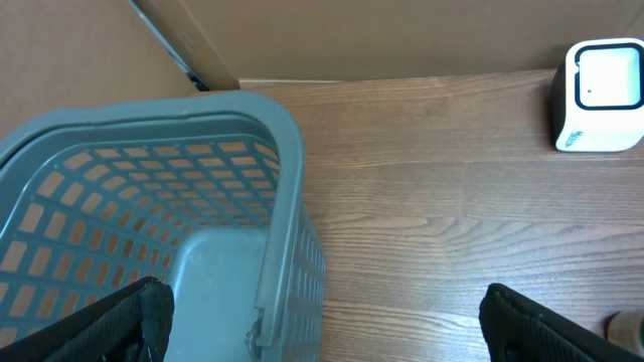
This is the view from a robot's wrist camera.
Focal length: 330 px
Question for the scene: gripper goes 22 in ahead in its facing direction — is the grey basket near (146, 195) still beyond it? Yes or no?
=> No.
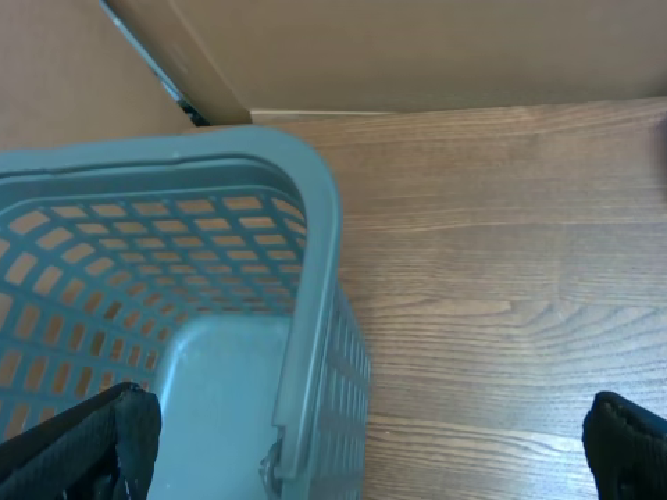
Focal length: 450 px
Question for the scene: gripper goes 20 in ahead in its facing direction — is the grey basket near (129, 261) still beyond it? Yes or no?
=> No.
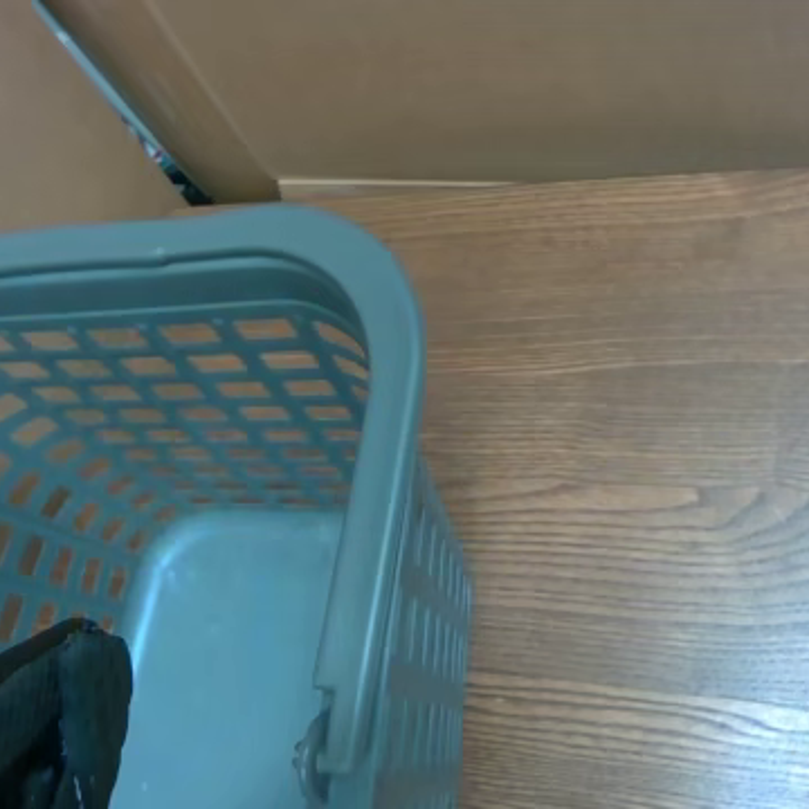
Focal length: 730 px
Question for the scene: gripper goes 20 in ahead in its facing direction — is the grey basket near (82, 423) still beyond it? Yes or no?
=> No.
